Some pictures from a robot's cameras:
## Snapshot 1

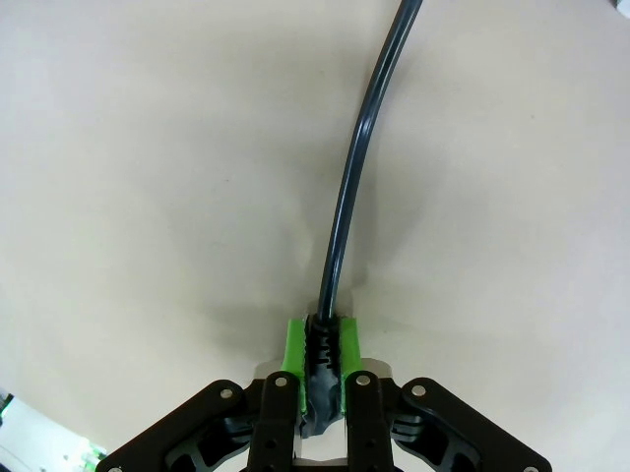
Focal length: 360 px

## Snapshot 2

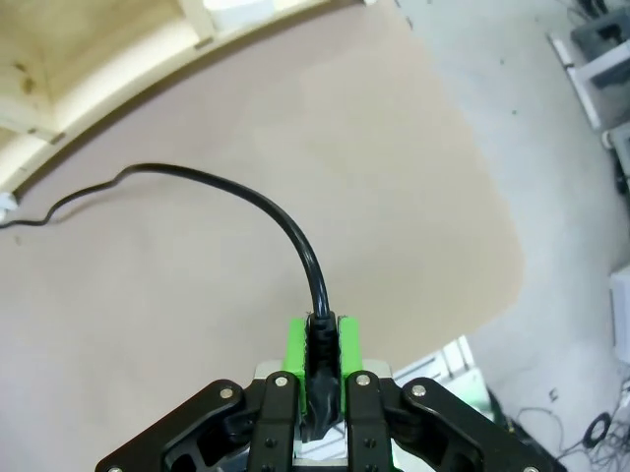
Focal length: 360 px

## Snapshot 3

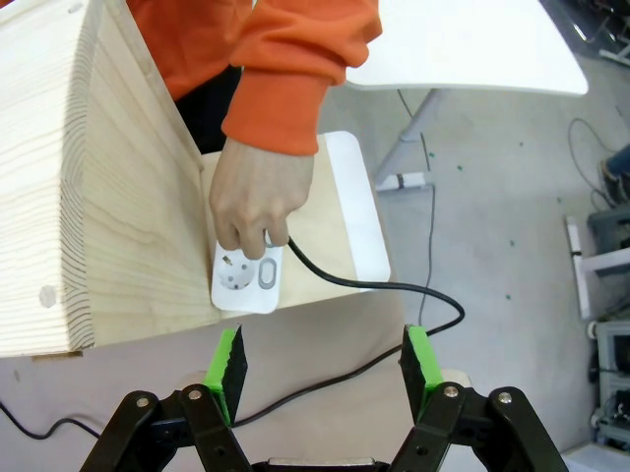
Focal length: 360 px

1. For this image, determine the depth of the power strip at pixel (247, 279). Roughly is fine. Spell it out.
three hundred fifty-three millimetres
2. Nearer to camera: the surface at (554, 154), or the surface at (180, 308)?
the surface at (180, 308)
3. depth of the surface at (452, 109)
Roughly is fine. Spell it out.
one thousand five hundred sixty-eight millimetres
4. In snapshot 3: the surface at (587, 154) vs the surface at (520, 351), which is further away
the surface at (587, 154)
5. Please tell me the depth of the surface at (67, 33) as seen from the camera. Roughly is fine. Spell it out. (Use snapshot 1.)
one hundred sixteen millimetres
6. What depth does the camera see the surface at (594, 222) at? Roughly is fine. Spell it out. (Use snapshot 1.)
one hundred thirty-four millimetres
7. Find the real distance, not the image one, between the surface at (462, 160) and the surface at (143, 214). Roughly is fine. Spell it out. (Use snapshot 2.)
three hundred seventy-two millimetres
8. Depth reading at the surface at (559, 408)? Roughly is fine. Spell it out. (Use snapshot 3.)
one thousand three hundred sixteen millimetres
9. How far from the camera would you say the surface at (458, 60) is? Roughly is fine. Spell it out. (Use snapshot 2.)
one thousand two hundred seventy-five millimetres
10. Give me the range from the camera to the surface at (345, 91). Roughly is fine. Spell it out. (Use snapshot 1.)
one hundred twenty-four millimetres
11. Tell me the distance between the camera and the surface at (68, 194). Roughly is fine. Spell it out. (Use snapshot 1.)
one hundred forty-seven millimetres
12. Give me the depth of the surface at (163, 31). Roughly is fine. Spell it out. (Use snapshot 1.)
one hundred seventeen millimetres
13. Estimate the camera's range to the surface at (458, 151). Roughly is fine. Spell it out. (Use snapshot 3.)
one thousand five hundred twenty millimetres
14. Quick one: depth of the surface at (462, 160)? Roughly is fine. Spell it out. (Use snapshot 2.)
three hundred eighty-two millimetres
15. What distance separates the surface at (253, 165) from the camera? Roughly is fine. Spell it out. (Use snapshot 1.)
one hundred thirty-seven millimetres
